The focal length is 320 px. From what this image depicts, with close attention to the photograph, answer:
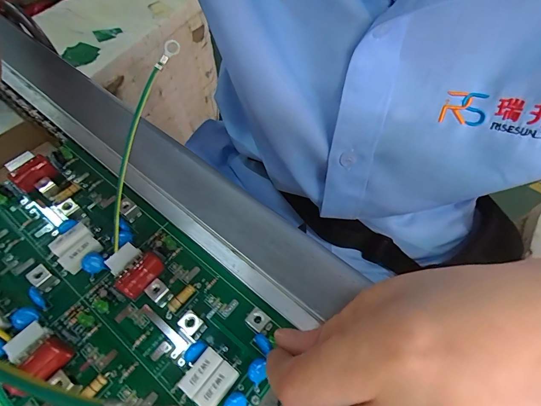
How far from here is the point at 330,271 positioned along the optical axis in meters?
0.183

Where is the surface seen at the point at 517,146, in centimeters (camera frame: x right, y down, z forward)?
(13.2, -3.0, 17.1)

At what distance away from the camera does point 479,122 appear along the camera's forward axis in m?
0.180

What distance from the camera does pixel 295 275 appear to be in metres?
0.182

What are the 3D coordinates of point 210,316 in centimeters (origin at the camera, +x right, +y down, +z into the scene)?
(-3.4, 6.3, 17.9)

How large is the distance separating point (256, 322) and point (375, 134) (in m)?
0.132

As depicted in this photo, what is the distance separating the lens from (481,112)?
17.8 cm

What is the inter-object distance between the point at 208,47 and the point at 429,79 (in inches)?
37.29

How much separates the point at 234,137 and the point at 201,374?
0.253 m

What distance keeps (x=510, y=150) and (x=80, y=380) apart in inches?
10.03

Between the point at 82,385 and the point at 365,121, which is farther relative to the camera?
the point at 365,121

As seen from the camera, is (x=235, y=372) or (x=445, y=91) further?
(x=445, y=91)

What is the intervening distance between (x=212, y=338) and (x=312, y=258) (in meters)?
0.070

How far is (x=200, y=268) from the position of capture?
0.637 ft

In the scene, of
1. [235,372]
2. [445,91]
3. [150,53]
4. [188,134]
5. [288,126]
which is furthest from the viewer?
[188,134]

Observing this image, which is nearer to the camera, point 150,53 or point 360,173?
point 360,173

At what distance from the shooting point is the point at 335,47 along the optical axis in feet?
0.588

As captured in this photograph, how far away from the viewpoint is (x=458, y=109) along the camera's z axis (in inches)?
7.14

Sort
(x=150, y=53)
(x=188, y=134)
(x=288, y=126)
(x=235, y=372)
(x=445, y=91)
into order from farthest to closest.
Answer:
(x=188, y=134) > (x=150, y=53) > (x=288, y=126) > (x=445, y=91) > (x=235, y=372)

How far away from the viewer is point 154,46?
795 millimetres

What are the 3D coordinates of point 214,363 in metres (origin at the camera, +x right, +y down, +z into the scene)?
(-0.028, 0.080, 0.159)

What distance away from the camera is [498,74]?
166mm

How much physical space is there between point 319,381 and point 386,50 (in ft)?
0.527
